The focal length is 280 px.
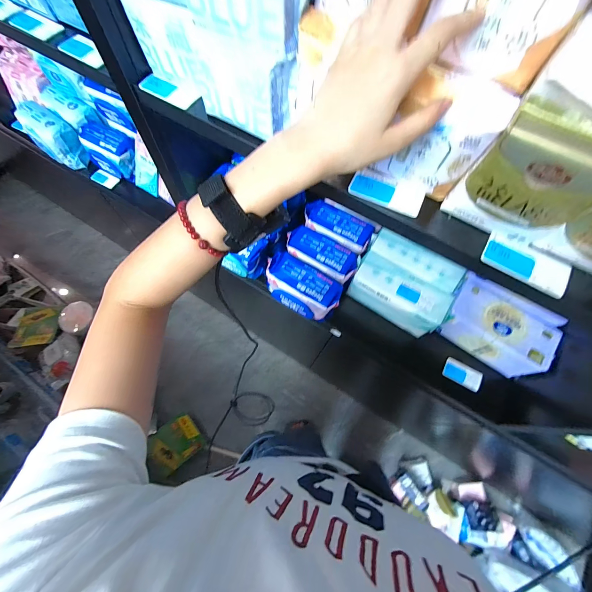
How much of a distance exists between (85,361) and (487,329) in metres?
0.673

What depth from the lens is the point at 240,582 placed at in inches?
5.76

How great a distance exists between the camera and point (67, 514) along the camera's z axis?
13.5cm

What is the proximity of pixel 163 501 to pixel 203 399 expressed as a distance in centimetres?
124.1

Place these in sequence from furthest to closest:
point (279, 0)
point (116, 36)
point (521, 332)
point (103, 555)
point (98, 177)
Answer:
point (98, 177), point (521, 332), point (116, 36), point (279, 0), point (103, 555)

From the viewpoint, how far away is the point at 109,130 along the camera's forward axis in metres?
0.779

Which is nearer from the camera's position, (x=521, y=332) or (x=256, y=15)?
(x=256, y=15)

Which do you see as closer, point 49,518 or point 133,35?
point 49,518

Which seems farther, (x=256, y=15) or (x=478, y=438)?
(x=478, y=438)

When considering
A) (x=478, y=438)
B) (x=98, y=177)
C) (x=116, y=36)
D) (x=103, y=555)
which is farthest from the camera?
(x=478, y=438)

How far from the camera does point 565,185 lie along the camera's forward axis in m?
0.230

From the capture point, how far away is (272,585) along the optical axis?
0.148 metres

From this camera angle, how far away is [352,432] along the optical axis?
4.069ft

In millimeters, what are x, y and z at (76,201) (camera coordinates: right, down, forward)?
(-1149, -490, 1434)

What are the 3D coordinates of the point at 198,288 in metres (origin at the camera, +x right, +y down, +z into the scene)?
(-0.512, -0.033, 1.457)

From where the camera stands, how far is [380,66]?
7.64 inches

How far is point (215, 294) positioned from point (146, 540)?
4.534 feet

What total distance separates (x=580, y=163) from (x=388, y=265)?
1.404 feet

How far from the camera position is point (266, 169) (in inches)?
8.36

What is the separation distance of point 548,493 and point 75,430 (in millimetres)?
1629

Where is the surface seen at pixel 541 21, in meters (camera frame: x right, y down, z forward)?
(0.166, -0.185, 0.204)

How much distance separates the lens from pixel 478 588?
0.597 ft

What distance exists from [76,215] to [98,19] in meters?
1.462
